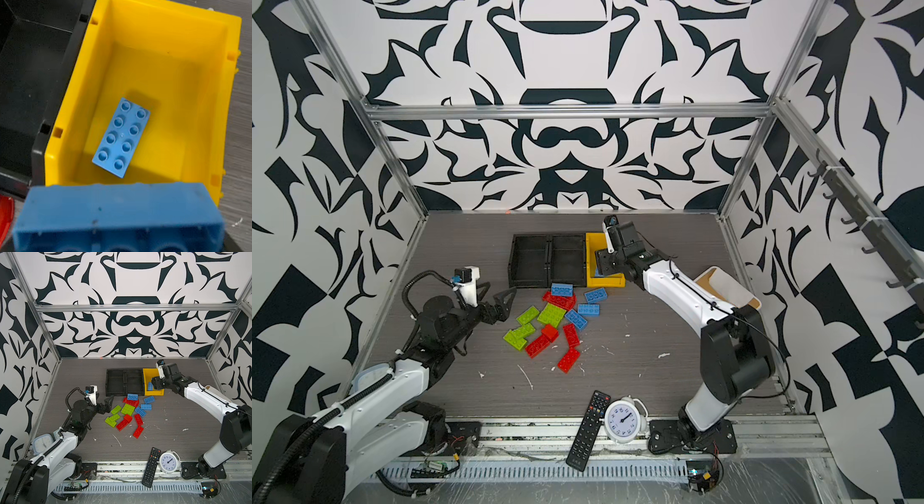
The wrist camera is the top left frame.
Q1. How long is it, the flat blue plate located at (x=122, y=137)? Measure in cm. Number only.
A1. 6.3

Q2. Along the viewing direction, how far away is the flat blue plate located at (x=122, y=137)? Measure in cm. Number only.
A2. 23.9

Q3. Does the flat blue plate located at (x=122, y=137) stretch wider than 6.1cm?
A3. No.

